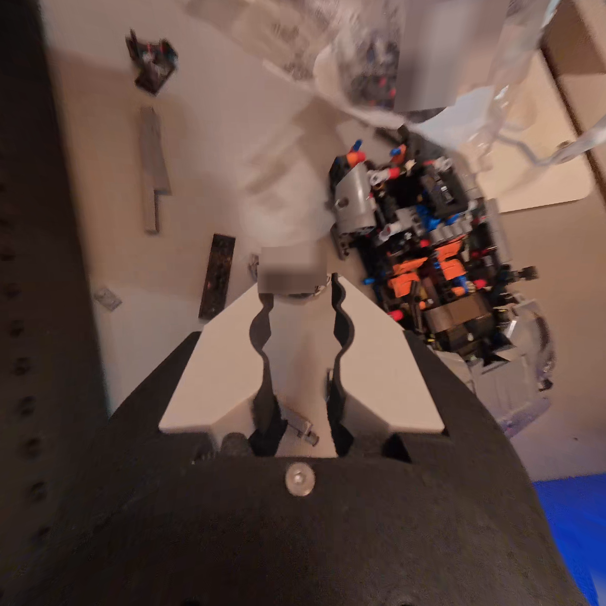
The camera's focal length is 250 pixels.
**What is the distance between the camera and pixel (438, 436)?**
6.1 centimeters

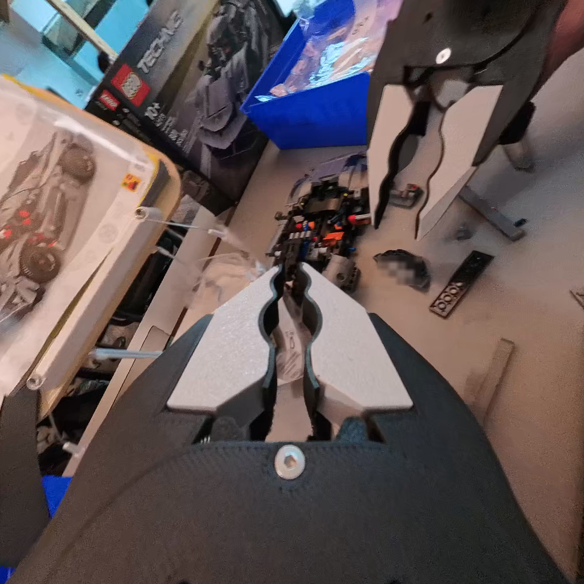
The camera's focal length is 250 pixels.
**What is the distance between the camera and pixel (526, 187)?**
21.6 centimeters

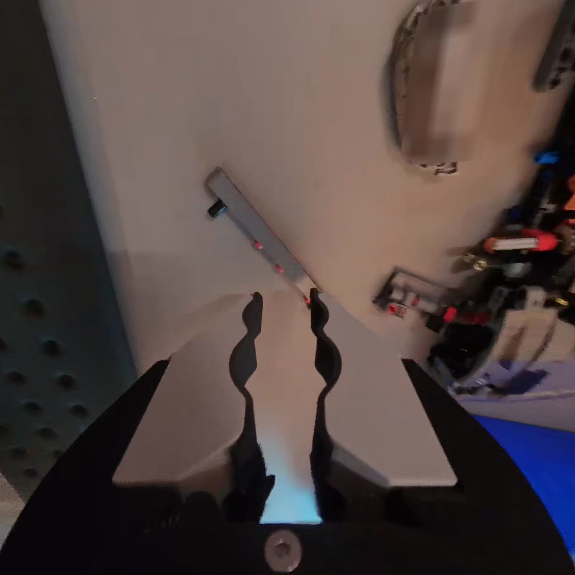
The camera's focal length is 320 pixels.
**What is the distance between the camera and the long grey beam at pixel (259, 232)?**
15.2 centimeters

